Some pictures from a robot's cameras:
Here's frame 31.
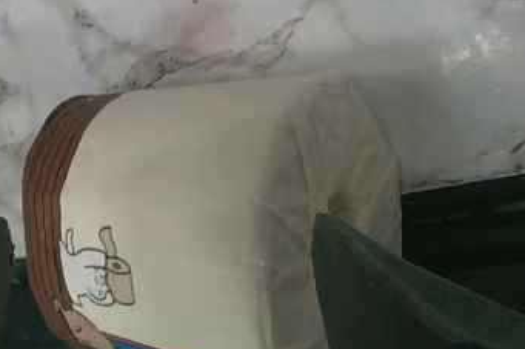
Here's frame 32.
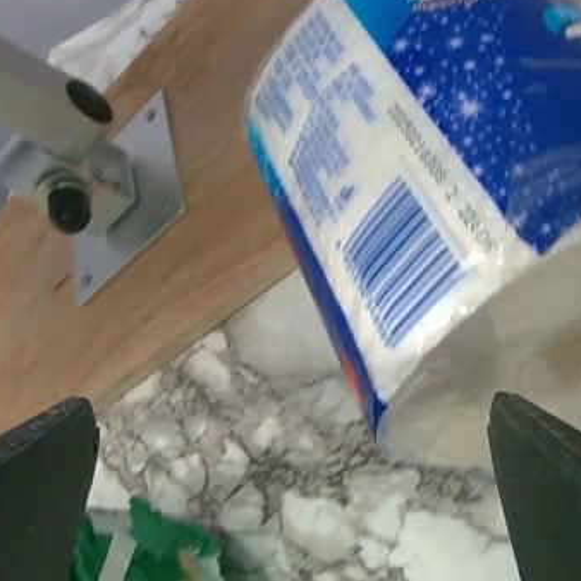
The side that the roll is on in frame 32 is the right.
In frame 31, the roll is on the left.
